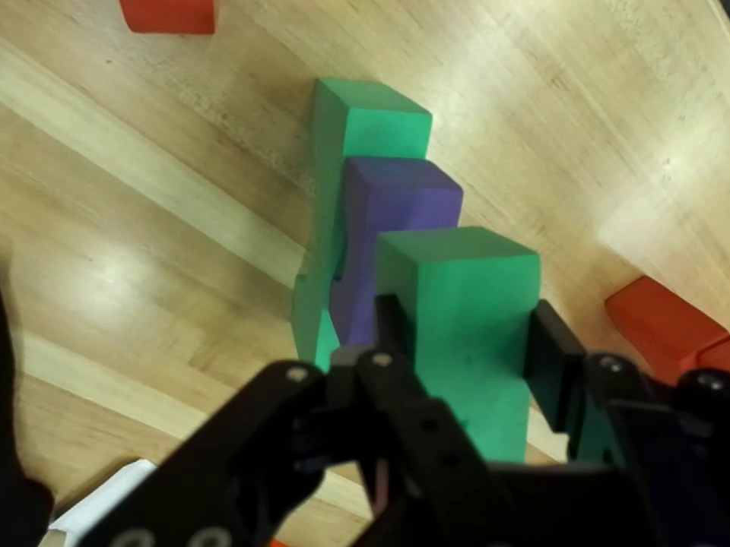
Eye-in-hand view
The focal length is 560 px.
[request] What's the z-distance of the gripped green block @ (474, 365) from the camera?
1. 32.5 cm
2. 15.6 cm
[reply] 2. 15.6 cm
[request] What's the z-distance of the surface at (61, 521) from the camera?
1. 70.7 cm
2. 131.4 cm
3. 38.1 cm
[reply] 3. 38.1 cm
[request] What's the z-distance of the surface at (89, 481) from the camera?
1. 37.6 cm
2. 77.8 cm
[reply] 1. 37.6 cm
[request] What's the z-distance of the surface at (93, 360) from the camera?
1. 17.5 cm
2. 33.4 cm
[reply] 2. 33.4 cm
[request] What's the z-distance of the surface at (332, 293) from the camera?
1. 45.4 cm
2. 82.5 cm
3. 24.9 cm
[reply] 3. 24.9 cm
